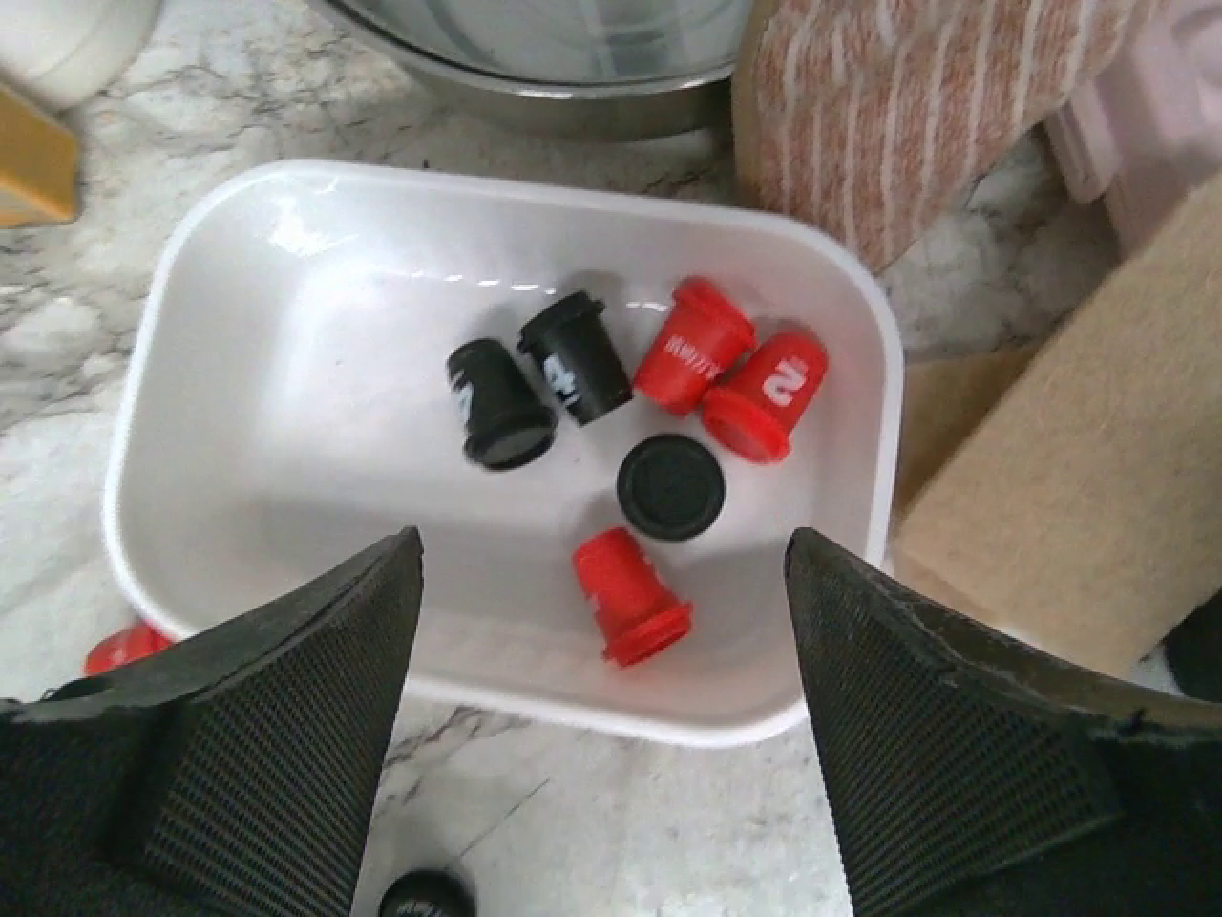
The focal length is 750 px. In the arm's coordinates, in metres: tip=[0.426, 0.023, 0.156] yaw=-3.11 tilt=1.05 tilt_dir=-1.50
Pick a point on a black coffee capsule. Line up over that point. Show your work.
Black coffee capsule: at (566, 339)
Going straight down, the gripper lands at: (625, 570)
Error right in the picture ≈ -0.020 m
Error up in the picture ≈ 0.082 m
Picture right, in the arm's axes = (cos(yaw), sin(yaw)) = (cos(-3.11), sin(-3.11)) = (-1.000, -0.032)
Picture up, in the arm's axes = (-sin(yaw), cos(yaw)) = (0.032, -1.000)
Move = error right × picture right + error up × picture up = -0.020 × (-1.000, -0.032) + 0.082 × (0.032, -1.000) = (0.023, -0.081) m
Goal = tip + move = (0.426, 0.023) + (0.023, -0.081) = (0.449, -0.058) m
Distance to move = √(0.023² + (-0.081)²) = 0.084 m
Lined up before moving (within 0.02 m)? 0.084 ≥ 0.02, so no
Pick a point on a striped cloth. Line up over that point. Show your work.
Striped cloth: at (871, 104)
Going straight down, the gripper lands at: (625, 570)
Error right in the picture ≈ 0.085 m
Error up in the picture ≈ 0.152 m
Picture right, in the arm's axes = (cos(yaw), sin(yaw)) = (cos(-3.11), sin(-3.11)) = (-1.000, -0.032)
Picture up, in the arm's axes = (-sin(yaw), cos(yaw)) = (0.032, -1.000)
Move = error right × picture right + error up × picture up = 0.085 × (-1.000, -0.032) + 0.152 × (0.032, -1.000) = (-0.080, -0.155) m
Goal = tip + move = (0.426, 0.023) + (-0.080, -0.155) = (0.346, -0.132) m
Distance to move = √((-0.080)² + (-0.155)²) = 0.174 m
Lined up before moving (within 0.02 m)? 0.174 ≥ 0.02, so no
